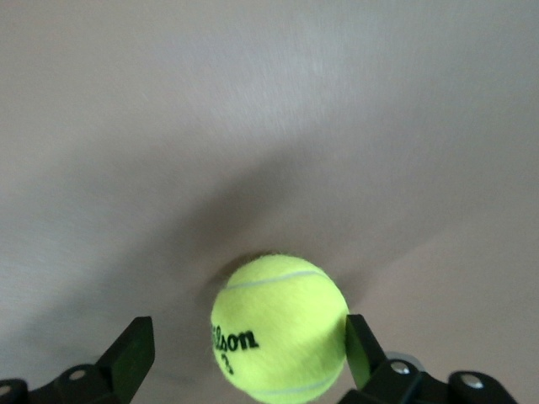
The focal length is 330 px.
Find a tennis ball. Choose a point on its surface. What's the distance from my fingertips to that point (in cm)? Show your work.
Where the fingertips would meet: pixel (249, 321), depth ~ 16.4 cm
Tennis ball: pixel (280, 311), depth ~ 13.4 cm
Forward = object depth - fingertip depth = 13.4 - 16.4 = -3.0 cm
Right of the fingertips ~ 1.4 cm
Down from the fingertips ~ -1.5 cm
Total distance = sqrt(forward**2 + right**2 + down**2) = sqrt((-3.0)**2 + 1.4**2 + (-1.5)**2) = 3.6 cm
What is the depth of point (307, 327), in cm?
13.5
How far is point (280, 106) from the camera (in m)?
0.168
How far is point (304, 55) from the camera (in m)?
0.165
